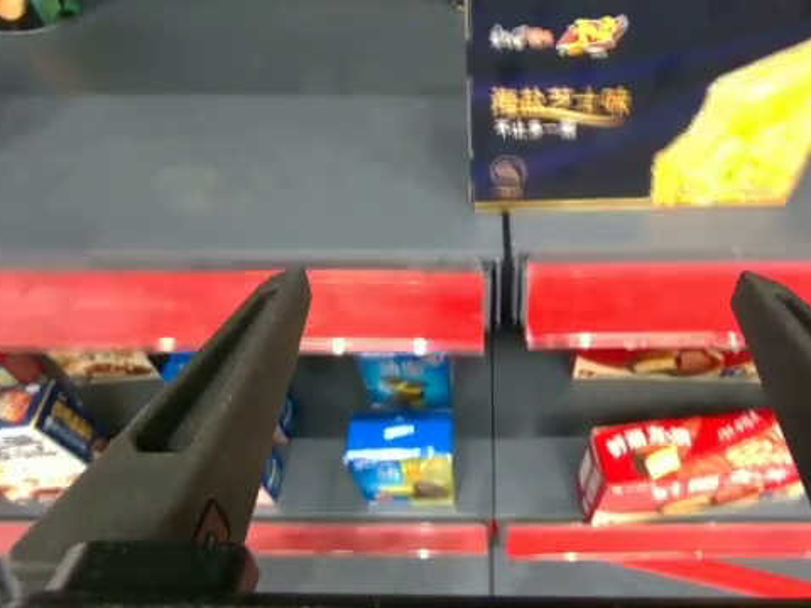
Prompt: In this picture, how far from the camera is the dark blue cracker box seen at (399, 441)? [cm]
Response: 49.9 centimeters

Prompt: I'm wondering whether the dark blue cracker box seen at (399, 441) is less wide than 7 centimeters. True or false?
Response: False

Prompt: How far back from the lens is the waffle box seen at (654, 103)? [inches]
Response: 9.2 inches

